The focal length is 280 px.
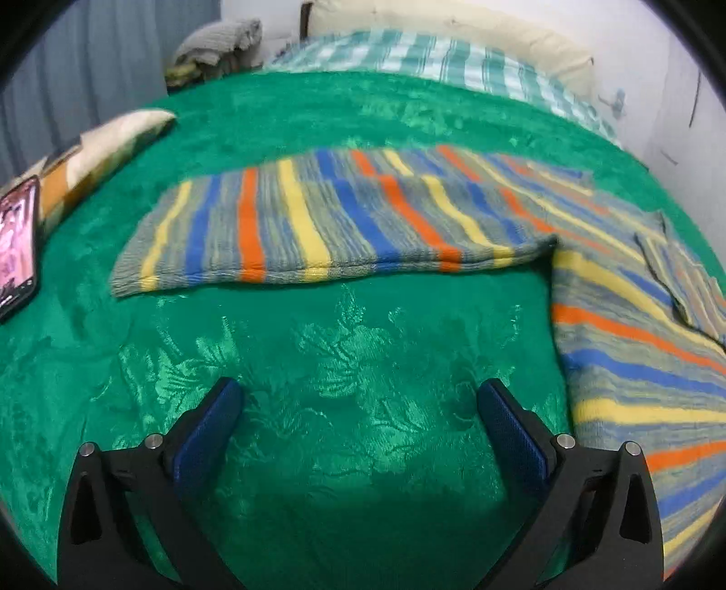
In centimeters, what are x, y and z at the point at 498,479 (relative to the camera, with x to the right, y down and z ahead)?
(4.8, 6.2, 7.3)

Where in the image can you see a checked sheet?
(435, 59)

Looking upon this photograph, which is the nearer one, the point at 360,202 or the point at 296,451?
the point at 296,451

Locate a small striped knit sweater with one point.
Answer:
(613,290)

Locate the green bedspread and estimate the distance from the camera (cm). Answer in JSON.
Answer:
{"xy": [344, 344], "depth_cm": 10.2}

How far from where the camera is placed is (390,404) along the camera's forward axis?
0.295 feet

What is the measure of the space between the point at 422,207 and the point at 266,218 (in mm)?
87

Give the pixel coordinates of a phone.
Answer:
[16, 245]

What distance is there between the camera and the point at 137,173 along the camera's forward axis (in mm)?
216

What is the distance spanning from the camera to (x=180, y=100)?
19.64 inches

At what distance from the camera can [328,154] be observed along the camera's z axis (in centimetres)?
19.0

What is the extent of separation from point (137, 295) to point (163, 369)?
0.049m

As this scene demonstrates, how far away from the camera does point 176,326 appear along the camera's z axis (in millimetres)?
101

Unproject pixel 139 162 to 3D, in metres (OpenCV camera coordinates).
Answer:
(-0.276, -0.172, 0.236)

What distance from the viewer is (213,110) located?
33.0cm

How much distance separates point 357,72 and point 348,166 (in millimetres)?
727

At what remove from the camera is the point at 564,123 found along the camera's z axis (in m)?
0.561

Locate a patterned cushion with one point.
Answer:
(104, 149)

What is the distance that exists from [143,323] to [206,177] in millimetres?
135

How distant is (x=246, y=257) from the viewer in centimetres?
12.0

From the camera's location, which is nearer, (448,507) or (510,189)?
(448,507)
